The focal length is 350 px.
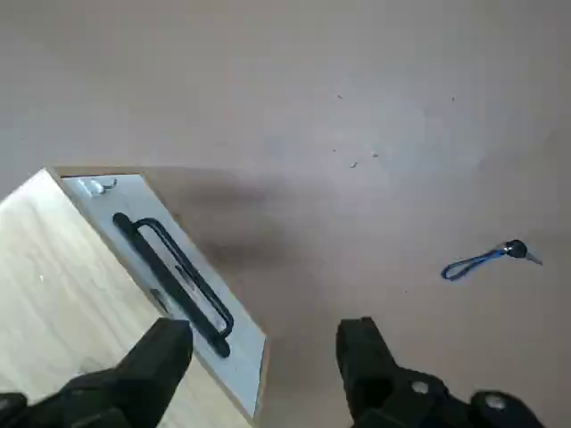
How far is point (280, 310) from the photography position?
562 millimetres

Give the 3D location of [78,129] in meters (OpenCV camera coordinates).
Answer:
(-0.320, -0.135, 0.524)

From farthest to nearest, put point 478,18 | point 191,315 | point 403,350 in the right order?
point 403,350 → point 478,18 → point 191,315

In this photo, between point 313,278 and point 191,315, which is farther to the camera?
point 313,278

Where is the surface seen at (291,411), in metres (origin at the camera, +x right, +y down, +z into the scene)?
(0.005, 0.333, 0.589)

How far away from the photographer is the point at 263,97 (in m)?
0.513

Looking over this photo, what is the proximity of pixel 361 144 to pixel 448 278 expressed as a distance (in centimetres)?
25.6

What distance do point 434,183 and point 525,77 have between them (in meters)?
0.199

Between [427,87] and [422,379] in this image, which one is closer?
[422,379]

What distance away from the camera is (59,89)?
515 mm

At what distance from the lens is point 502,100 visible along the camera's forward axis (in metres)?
0.507

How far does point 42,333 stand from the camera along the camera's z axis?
0.349 meters

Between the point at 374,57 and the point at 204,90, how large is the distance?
0.834 feet

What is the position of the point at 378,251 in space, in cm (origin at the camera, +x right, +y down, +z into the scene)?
(14.3, 5.3, 54.4)

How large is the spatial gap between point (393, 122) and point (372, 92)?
55 mm

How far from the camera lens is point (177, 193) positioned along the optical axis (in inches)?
21.11

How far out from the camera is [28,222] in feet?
1.092

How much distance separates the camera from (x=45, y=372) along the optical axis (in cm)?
35.7

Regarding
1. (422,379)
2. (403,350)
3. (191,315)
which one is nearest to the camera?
(422,379)

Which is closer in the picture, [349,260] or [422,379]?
[422,379]

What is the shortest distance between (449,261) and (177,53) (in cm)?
52.3

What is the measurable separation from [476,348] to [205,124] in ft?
1.858

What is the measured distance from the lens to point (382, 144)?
52.0 centimetres
